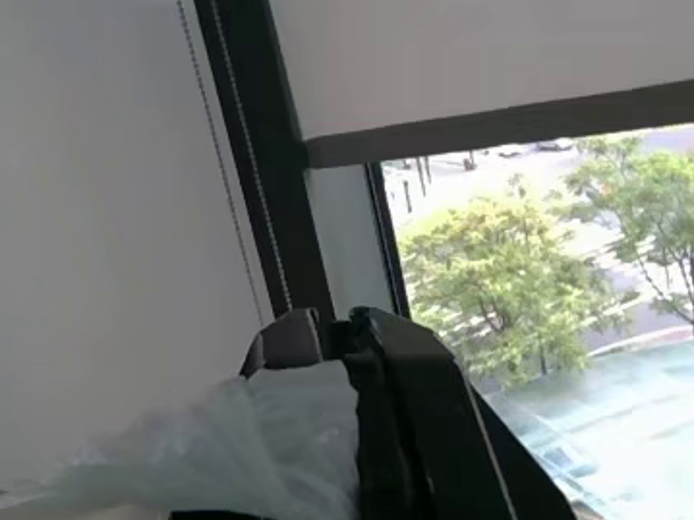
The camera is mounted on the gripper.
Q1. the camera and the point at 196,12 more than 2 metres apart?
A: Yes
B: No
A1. B: No

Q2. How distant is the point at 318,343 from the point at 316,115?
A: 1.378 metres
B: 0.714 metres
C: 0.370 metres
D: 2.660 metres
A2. B: 0.714 metres

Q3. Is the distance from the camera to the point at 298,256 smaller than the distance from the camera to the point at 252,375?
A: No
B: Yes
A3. A: No

